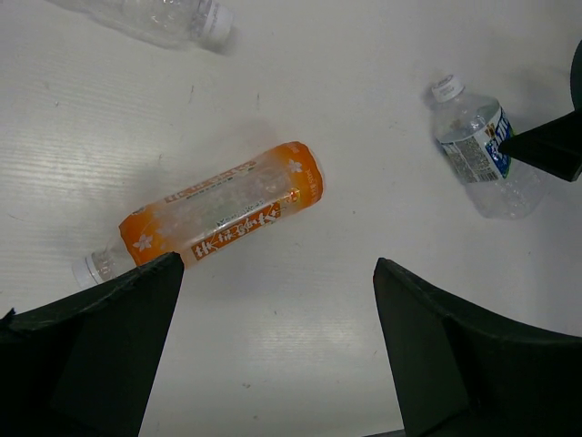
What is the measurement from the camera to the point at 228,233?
0.298 meters

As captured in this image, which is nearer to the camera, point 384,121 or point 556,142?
point 556,142

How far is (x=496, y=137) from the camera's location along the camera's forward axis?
397mm

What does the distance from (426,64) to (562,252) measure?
15.10 inches

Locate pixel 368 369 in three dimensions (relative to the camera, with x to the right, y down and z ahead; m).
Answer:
(0.095, 0.181, 0.437)

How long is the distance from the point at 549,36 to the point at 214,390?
63.5 centimetres

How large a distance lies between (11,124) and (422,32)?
425 mm

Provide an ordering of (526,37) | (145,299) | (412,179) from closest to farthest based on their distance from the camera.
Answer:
(145,299) → (412,179) → (526,37)

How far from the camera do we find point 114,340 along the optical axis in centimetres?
9.3

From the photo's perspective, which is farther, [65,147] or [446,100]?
[446,100]

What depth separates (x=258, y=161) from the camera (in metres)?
0.313

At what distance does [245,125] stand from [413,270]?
0.271 metres

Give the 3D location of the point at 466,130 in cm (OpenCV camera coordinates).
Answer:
(19.8, -10.3, 40.1)

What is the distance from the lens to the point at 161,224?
27.4 centimetres

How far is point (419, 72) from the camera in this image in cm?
42.0

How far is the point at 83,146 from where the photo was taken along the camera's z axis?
0.298m

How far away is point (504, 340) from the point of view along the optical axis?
64 mm
